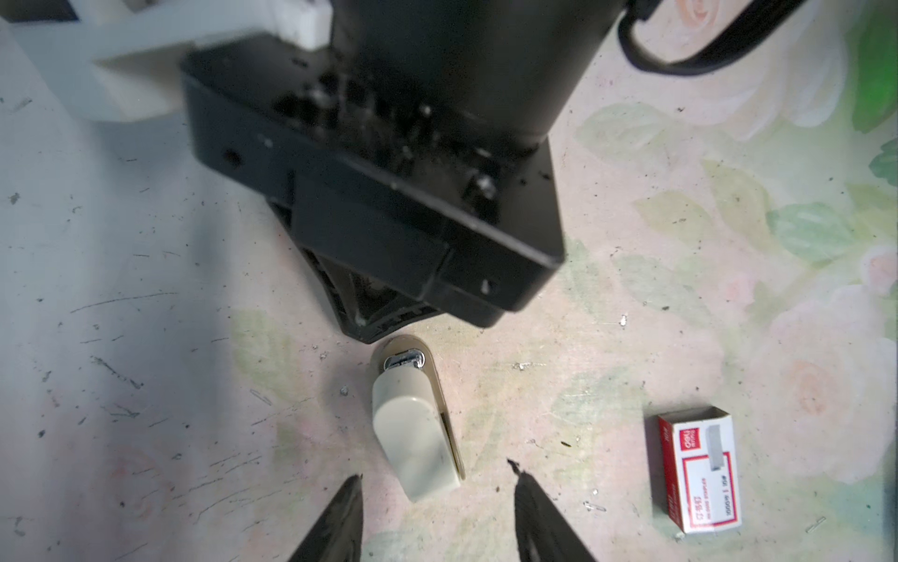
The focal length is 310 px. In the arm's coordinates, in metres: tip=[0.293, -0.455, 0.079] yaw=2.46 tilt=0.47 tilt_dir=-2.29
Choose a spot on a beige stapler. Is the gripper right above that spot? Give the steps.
Beige stapler: at (413, 433)
Spot straight below the gripper: (433, 451)
Offset right in the image ≈ -0.007 m
Offset up in the image ≈ 0.007 m
Image right, in the arm's axes = (cos(yaw), sin(yaw)) = (cos(2.46), sin(2.46)) = (-0.777, 0.630)
Image up, in the arm's axes = (-sin(yaw), cos(yaw)) = (-0.630, -0.777)
Move = offset right × image right + offset up × image up = -0.007 × (-0.777, 0.630) + 0.007 × (-0.630, -0.777) = (0.001, -0.010) m
New position = tip + move = (0.293, -0.455) + (0.001, -0.010) = (0.294, -0.465) m
Distance to move = √(0.001² + (-0.010)²) = 0.010 m
Lined up (within 0.02 m)? 0.010 < 0.02, so yes
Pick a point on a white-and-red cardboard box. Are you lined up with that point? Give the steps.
White-and-red cardboard box: at (699, 469)
Spot straight below the gripper: (433, 451)
Offset right in the image ≈ 0.130 m
Offset up in the image ≈ -0.023 m
Image right, in the arm's axes = (cos(yaw), sin(yaw)) = (cos(2.46), sin(2.46)) = (-0.777, 0.630)
Image up, in the arm's axes = (-sin(yaw), cos(yaw)) = (-0.630, -0.777)
Move = offset right × image right + offset up × image up = 0.130 × (-0.777, 0.630) + (-0.023) × (-0.630, -0.777) = (-0.087, 0.100) m
New position = tip + move = (0.293, -0.455) + (-0.087, 0.100) = (0.206, -0.355) m
Distance to move = √((-0.087)² + 0.100²) = 0.133 m
Lined up (within 0.02 m)? 0.133 ≥ 0.02, so no
